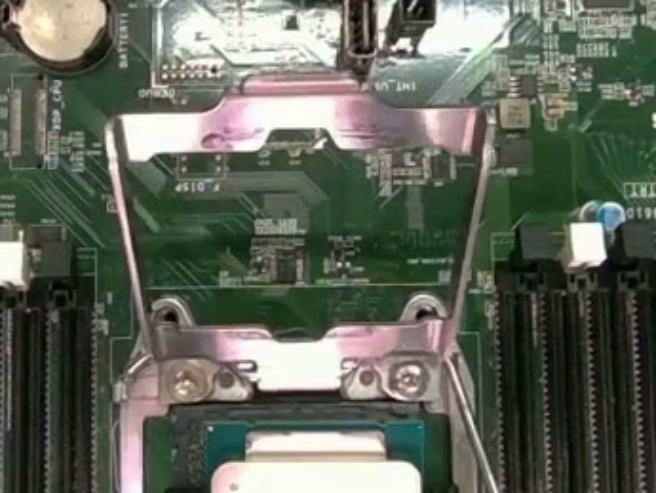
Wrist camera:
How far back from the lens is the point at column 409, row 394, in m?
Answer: 0.161 meters or so.
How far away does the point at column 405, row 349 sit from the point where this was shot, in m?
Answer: Looks like 0.164 meters.
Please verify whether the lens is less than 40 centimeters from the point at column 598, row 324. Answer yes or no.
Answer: Yes
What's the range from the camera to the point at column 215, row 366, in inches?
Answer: Estimated at 6.2 inches.
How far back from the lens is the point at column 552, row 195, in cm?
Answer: 17.1 centimeters.
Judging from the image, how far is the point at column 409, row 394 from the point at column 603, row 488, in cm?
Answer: Best guess: 4.5 centimeters.
